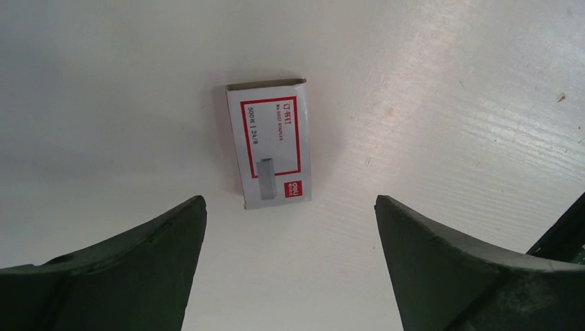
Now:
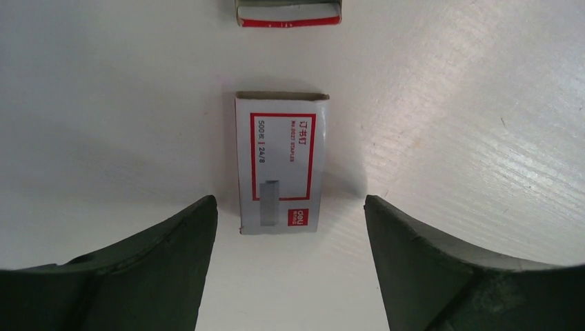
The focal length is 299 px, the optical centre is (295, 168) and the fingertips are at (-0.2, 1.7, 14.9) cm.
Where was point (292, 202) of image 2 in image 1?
[286, 176]
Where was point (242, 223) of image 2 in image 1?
[245, 200]
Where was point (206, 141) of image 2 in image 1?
[206, 131]
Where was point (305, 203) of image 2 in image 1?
[298, 175]
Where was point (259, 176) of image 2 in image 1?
[255, 156]
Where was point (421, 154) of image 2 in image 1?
[394, 122]
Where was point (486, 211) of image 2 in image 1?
[459, 166]
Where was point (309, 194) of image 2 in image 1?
[300, 167]
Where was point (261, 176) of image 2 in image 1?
[256, 155]
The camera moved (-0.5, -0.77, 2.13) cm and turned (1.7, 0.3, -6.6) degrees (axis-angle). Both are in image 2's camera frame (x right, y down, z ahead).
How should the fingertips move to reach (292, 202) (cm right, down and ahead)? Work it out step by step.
In image 1: (286, 176)
Lens distortion: small
With the camera's turn undone = (286, 176) rotated by (-1.7, -0.3, 6.6) degrees = (283, 184)
Parallax in y = 184 - 202 = -18 px
Pixels from centre = 184 - 168 = 16 px
Depth = (focal length · move down - pixels from centre · move ahead) / parallax = (299 · (-0.77) - 16 · 2.13) / (-18) = (-230.23 - 34.08) / (-18) = -264.31 / (-18) = 14.7 cm
Right of the camera = (x - centre x) · depth / focal length = (292 - 295) · 14.7 / 299 = -0.1 cm
Down from the camera = (y - centre y) · depth / focal length = (202 - 168) · 14.7 / 299 = 1.7 cm
From the fingertips = (right, down, depth) - fingertips = (-0.1, 1.7, 14.7) - (-0.2, 1.7, 14.9) = (0.1, 0.0, -0.2) cm
Would the fingertips close on that exact spot? yes
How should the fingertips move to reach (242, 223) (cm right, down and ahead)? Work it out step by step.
In image 1: (245, 200)
Lens distortion: small
With the camera's turn undone = (245, 200) rotated by (-1.7, -0.3, 6.6) degrees = (239, 203)
Parallax in y = 203 - 223 = -20 px
Pixels from centre = 203 - 168 = 35 px
Depth = (focal length · move down - pixels from centre · move ahead) / parallax = (299 · (-0.77) - 35 · 2.13) / (-20) = (-230.23 - 74.55) / (-20) = -304.78 / (-20) = 15.2 cm
Right of the camera = (x - centre x) · depth / focal length = (242 - 295) · 15.2 / 299 = -2.7 cm
Down from the camera = (y - centre y) · depth / focal length = (223 - 168) · 15.2 / 299 = 2.8 cm
From the fingertips = (right, down, depth) - fingertips = (-2.7, 2.8, 15.2) - (-0.2, 1.7, 14.9) = (-2.5, 1.1, 0.3) cm
Would the fingertips close on that exact spot? maybe
